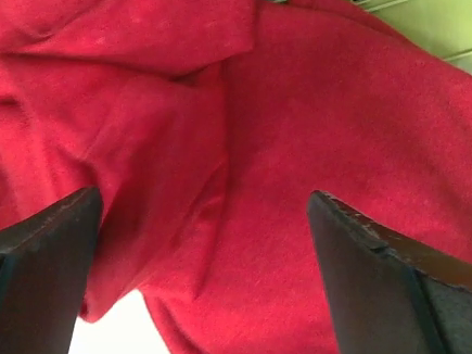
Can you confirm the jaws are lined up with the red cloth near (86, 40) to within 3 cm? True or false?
false
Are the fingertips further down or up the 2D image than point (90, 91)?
down
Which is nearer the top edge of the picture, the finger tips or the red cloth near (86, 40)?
the red cloth near (86, 40)
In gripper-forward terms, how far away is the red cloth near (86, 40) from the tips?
1.8 in
